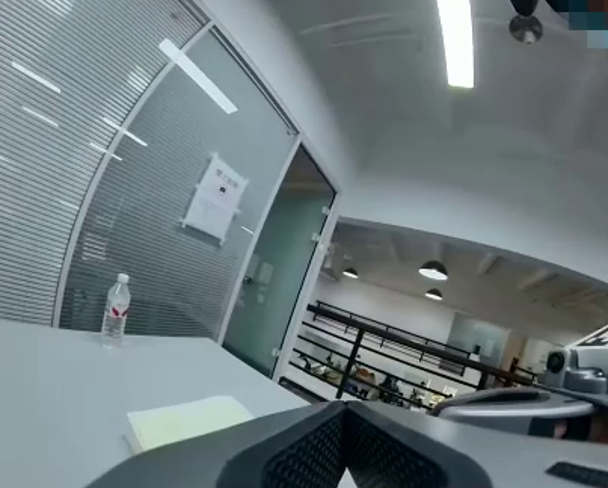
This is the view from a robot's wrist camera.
### How far into the scene is the point at (316, 395), counting from the camera in feet?
6.9ft

### Find the depth of the point at (261, 188). [feet]
5.8ft

### Which is closest to the camera between the point at (267, 174) and the point at (457, 185)?
the point at (267, 174)

### Which is the more faraway one, the point at (485, 195) or the point at (396, 191)?
the point at (396, 191)

